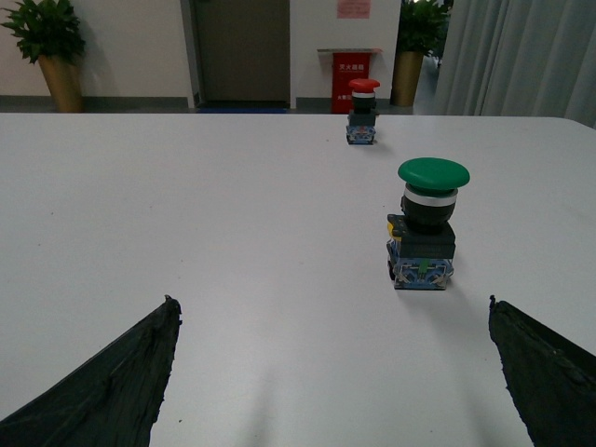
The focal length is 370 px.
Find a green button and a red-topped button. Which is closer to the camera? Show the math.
Green button: at (433, 176), depth ≈ 20.0 cm
Red-topped button: at (363, 86), depth ≈ 45.0 cm
Depths: 20.0 < 45.0
Answer: green button
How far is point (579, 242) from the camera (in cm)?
29.2
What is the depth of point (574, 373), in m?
0.072
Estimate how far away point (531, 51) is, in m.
1.126
